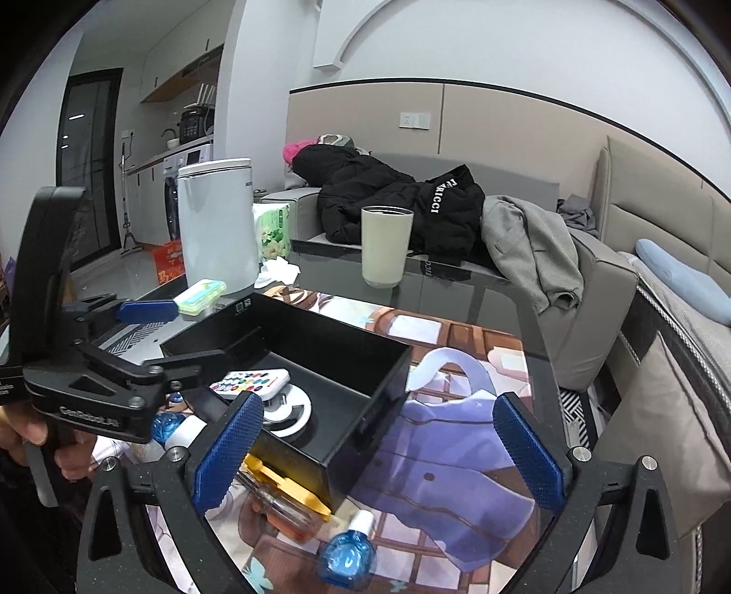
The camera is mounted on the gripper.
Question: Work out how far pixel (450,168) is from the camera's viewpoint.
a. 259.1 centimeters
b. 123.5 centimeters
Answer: b

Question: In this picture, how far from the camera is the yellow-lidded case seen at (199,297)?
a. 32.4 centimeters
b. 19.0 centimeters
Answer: a

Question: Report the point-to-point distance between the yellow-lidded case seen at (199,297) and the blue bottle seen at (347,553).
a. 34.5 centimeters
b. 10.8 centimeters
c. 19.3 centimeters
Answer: a

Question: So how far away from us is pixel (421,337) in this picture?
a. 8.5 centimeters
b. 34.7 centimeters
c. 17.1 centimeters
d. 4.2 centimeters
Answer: b

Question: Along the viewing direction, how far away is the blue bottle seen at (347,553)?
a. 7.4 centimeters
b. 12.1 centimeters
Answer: b

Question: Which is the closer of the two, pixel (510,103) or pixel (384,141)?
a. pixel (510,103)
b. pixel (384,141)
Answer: a

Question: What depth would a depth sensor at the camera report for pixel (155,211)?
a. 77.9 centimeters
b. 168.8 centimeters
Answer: b

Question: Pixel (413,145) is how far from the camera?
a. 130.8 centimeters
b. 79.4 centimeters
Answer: a

